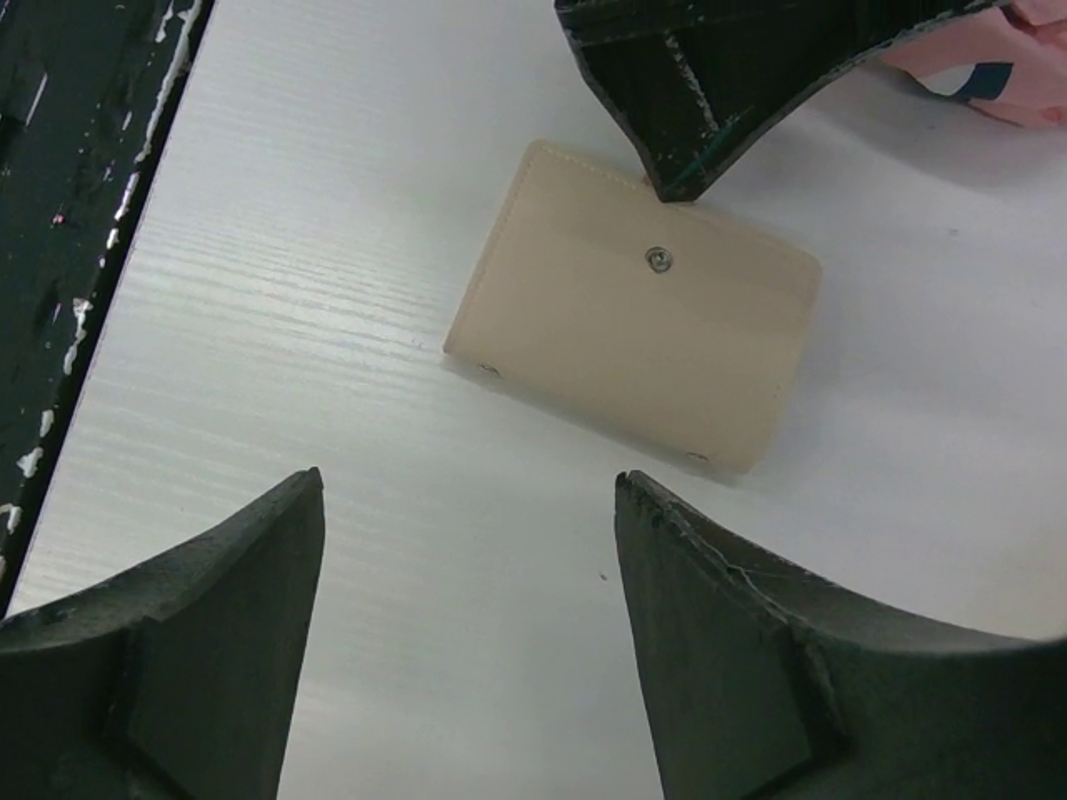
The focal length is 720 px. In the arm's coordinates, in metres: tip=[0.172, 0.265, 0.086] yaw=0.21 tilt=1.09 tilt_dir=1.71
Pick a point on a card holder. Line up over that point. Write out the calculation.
Card holder: at (637, 307)
Spot straight below the gripper: (436, 505)
Gap right in the picture ≈ 0.061 m
Gap up in the picture ≈ 0.061 m
Picture right, in the arm's axes = (cos(yaw), sin(yaw)) = (cos(0.21), sin(0.21)) = (0.978, 0.208)
Picture up, in the arm's axes = (-sin(yaw), cos(yaw)) = (-0.208, 0.978)
Move = gap right * picture right + gap up * picture up = 0.061 * (0.978, 0.208) + 0.061 * (-0.208, 0.978) = (0.047, 0.072) m
Target = tip + move = (0.172, 0.265) + (0.047, 0.072) = (0.219, 0.337) m
Length of the move = sqrt(0.047^2 + 0.072^2) = 0.086 m
Already lined up (within 0.02 m)? 0.086 >= 0.02, so no
